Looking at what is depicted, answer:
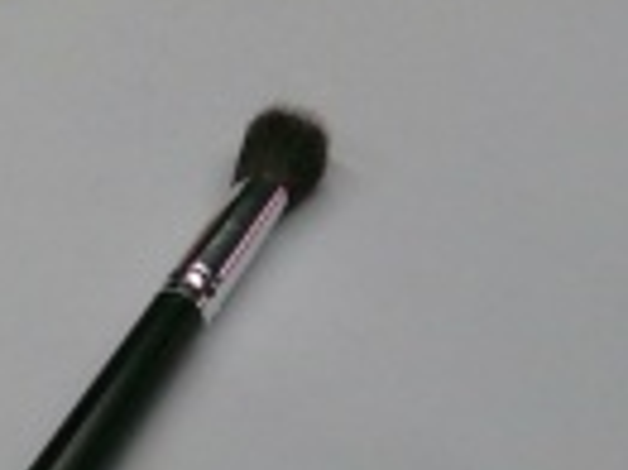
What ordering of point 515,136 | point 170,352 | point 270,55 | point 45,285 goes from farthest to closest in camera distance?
point 270,55 > point 515,136 > point 45,285 > point 170,352

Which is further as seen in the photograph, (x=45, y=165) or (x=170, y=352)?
(x=45, y=165)

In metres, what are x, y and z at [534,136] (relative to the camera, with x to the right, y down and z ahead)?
(0.059, -0.027, 0.291)

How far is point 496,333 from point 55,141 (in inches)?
4.94

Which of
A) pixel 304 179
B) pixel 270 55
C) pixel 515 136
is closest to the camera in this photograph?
pixel 304 179

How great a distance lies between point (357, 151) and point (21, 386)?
117mm

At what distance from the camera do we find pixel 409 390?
207 mm

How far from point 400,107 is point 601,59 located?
0.251 ft

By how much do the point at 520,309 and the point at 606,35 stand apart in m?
0.153

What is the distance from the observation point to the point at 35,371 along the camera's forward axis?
202mm

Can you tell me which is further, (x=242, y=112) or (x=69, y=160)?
(x=242, y=112)

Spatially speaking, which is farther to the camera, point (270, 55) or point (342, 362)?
point (270, 55)

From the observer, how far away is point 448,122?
29.5cm

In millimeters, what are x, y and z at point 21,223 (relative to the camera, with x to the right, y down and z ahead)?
(-70, -3, 242)

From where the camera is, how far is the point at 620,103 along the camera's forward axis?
1.025ft

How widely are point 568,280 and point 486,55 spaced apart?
0.114 meters

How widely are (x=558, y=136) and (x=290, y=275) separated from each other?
99mm

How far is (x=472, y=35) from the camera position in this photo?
0.343m

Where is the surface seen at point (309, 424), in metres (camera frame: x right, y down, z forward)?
(-0.001, 0.035, 0.197)

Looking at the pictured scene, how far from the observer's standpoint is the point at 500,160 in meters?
0.281

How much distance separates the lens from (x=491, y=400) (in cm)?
20.6

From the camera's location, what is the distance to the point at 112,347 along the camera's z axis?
0.687 ft

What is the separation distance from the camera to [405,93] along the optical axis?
1.008ft
